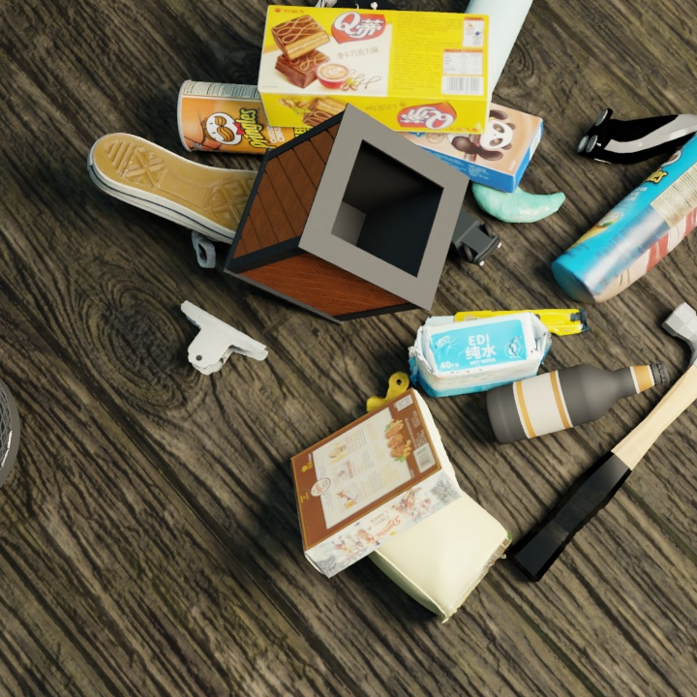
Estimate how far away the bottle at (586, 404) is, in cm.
89.1
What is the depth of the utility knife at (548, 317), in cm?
95.3
